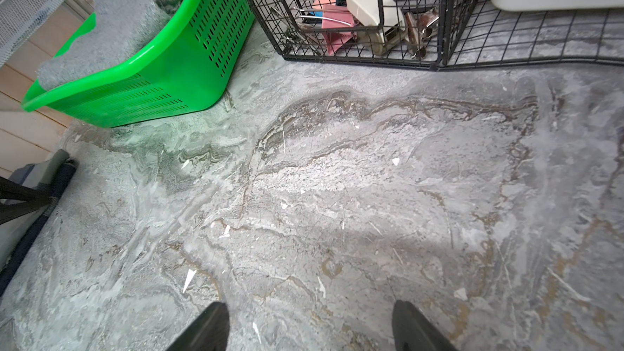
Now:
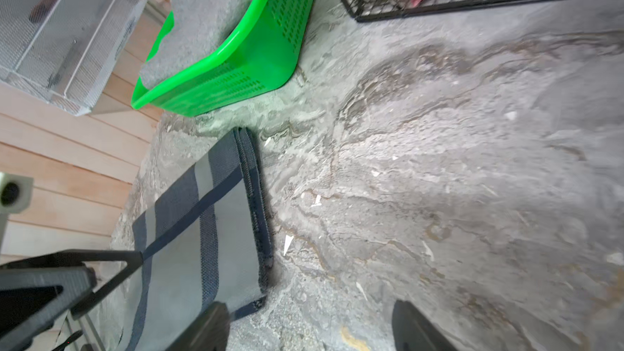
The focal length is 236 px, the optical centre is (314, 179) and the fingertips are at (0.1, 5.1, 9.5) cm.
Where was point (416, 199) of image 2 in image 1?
[316, 234]
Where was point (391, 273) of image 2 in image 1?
[286, 311]
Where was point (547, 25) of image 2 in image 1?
[424, 89]
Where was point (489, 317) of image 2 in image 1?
out of view
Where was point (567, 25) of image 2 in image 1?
[437, 92]
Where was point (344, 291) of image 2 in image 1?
[239, 333]
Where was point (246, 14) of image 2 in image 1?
[162, 31]
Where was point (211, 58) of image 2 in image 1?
[120, 68]
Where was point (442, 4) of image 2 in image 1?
[352, 57]
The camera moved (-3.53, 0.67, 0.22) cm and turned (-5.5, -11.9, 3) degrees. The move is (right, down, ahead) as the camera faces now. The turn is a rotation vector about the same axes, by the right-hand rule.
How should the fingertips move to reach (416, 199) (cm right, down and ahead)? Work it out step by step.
Match in image 1: (316, 234)
Lens distortion: small
Without the rotation = (316, 234) rotated by (5.5, 11.9, -3) degrees = (368, 210)
Disparity in x = 368 - 416 = -48 px
Pixels from centre = 368 - 314 = 54 px
Depth = (focal length * move right - pixels from centre * move ahead) / disparity = (236 * (-3.53) - 54 * 0.22) / (-48) = (-833.08 - 11.88) / (-48) = -844.96 / (-48) = 17.6 cm
Right of the camera = (x - centre x) * depth / focal length = (416 - 314) * 17.6 / 236 = 7.6 cm
Down from the camera = (y - centre y) * depth / focal length = (199 - 179) * 17.6 / 236 = 1.5 cm
From the fingertips = (right, down, depth) - fingertips = (7.6, 1.5, 17.6) - (0.1, 5.1, 9.5) = (7.5, -3.6, 8.1) cm
Between the fingers? no
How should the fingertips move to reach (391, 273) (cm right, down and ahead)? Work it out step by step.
Match in image 1: (286, 311)
Lens distortion: small
Without the rotation = (286, 311) rotated by (5.5, 11.9, -3) degrees = (341, 283)
Disparity in x = 341 - 391 = -50 px
Pixels from centre = 341 - 314 = 27 px
Depth = (focal length * move right - pixels from centre * move ahead) / disparity = (236 * (-3.53) - 27 * 0.22) / (-50) = (-833.08 - 5.94) / (-50) = -839.02 / (-50) = 16.8 cm
Right of the camera: about 5.5 cm
Down from the camera: about 6.2 cm
From the fingertips = (right, down, depth) - fingertips = (5.5, 6.2, 16.8) - (0.1, 5.1, 9.5) = (5.4, 1.1, 7.3) cm
Between the fingers? no
